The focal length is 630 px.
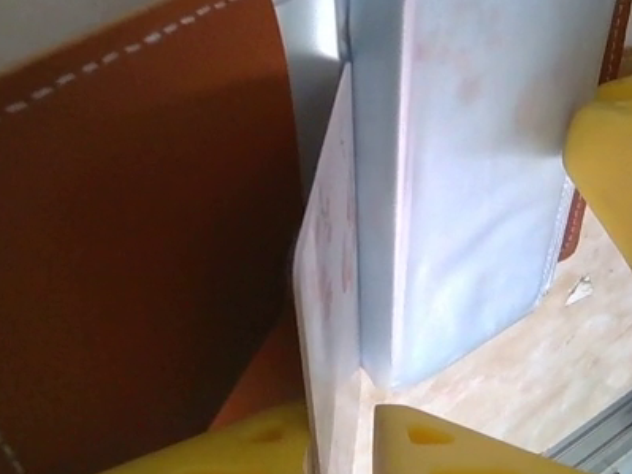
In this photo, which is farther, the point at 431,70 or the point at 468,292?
the point at 468,292

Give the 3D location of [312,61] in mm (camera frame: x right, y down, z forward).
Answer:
(0, -29, 101)

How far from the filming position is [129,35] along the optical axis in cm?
8.4

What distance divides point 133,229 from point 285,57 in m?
0.035

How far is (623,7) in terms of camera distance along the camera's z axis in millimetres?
137

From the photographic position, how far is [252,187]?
0.336 ft

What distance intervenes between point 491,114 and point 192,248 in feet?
0.199

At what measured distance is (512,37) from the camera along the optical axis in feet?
0.360

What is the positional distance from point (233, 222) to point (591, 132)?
0.076 metres

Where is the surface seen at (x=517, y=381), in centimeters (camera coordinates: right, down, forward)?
(7.3, 5.2, 22.5)

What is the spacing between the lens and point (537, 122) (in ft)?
0.412

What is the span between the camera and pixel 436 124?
0.109 meters

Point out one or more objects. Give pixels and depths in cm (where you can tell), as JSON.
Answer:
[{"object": "card holder", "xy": [84, 230], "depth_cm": 8.9}, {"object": "white credit card", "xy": [322, 295]}]

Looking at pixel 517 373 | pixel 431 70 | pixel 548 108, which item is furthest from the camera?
pixel 517 373

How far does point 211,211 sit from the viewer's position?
99 millimetres

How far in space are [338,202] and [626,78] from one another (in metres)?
0.087

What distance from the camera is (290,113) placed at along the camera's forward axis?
0.336ft

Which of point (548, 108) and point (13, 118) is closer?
point (13, 118)
